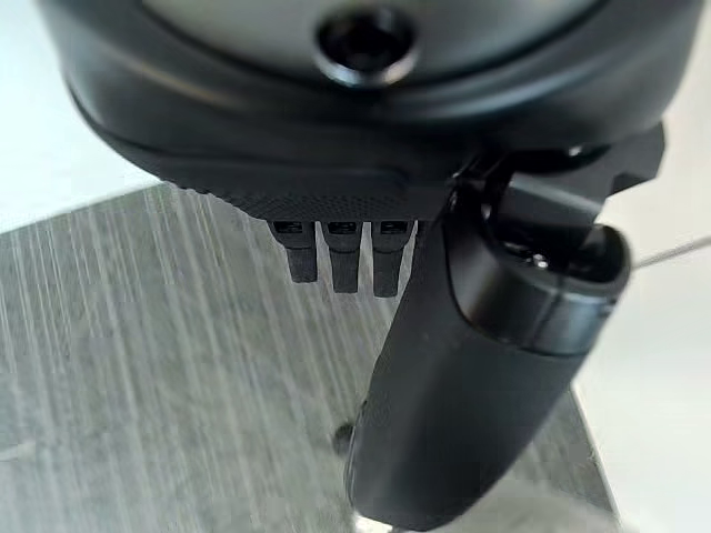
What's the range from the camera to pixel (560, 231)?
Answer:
0.060 m
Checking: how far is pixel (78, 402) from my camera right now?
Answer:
0.552 m
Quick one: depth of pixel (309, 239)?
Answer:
0.126 m
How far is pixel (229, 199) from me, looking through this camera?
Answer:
0.072 m
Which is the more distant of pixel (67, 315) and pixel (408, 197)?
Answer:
Pixel (67, 315)
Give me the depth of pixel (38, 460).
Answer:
0.537 m
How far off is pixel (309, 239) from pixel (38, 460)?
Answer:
0.735 m
